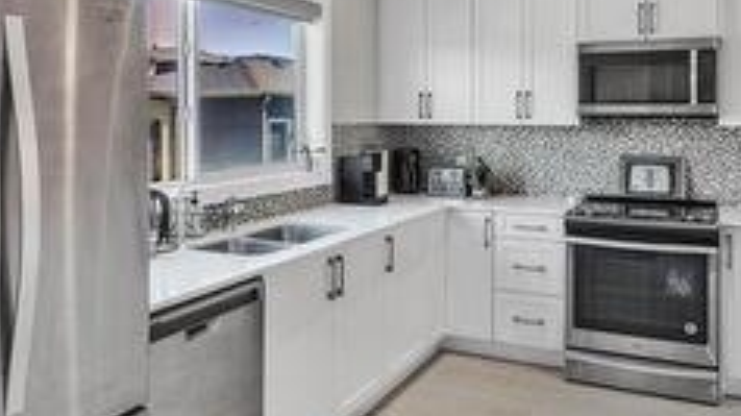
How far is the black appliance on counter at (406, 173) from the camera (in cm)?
408.6
